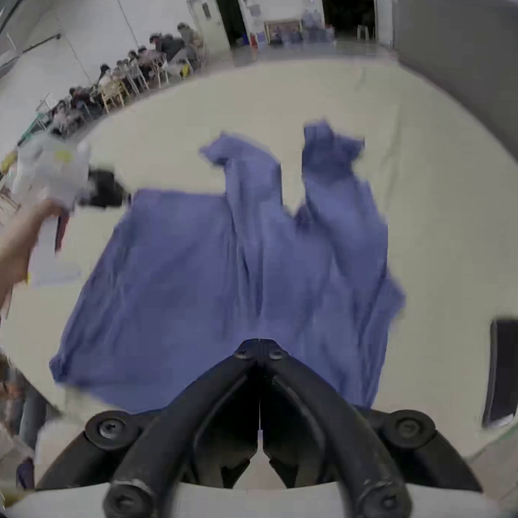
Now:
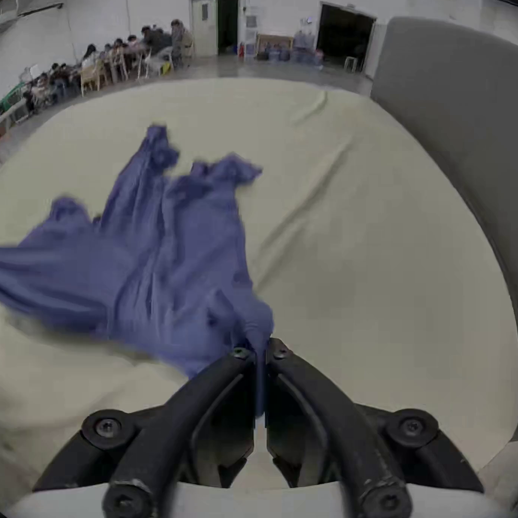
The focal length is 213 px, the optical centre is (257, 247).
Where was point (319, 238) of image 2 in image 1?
[411, 177]
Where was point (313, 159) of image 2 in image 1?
[381, 121]
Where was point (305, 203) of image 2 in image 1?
[391, 153]
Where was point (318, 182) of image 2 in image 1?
[393, 138]
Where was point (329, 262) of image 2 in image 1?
[423, 193]
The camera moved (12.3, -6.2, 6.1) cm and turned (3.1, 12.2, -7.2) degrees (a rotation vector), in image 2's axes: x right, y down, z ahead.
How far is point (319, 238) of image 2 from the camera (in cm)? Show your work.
Same point in image 1: (411, 177)
Lens distortion: too large to triangulate
Estimated depth ~ 29.2 cm
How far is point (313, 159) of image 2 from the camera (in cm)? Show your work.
Same point in image 1: (381, 121)
Lens distortion: too large to triangulate
Estimated depth ~ 40.5 cm
